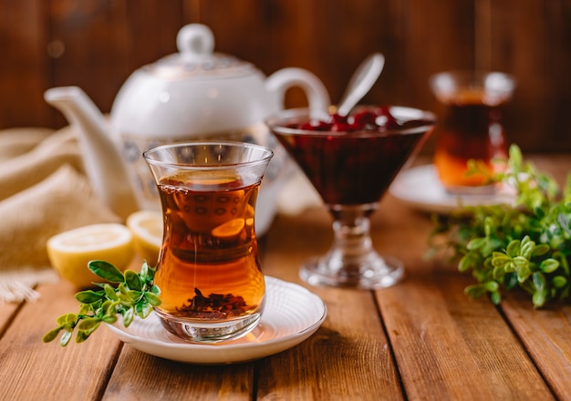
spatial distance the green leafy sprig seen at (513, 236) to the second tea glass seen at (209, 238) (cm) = 19.0
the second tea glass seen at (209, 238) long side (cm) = 9.9
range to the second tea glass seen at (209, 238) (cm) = 62.0
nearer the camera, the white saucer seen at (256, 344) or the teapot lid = white saucer
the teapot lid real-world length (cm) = 7.1
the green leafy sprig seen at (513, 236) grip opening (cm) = 8.8
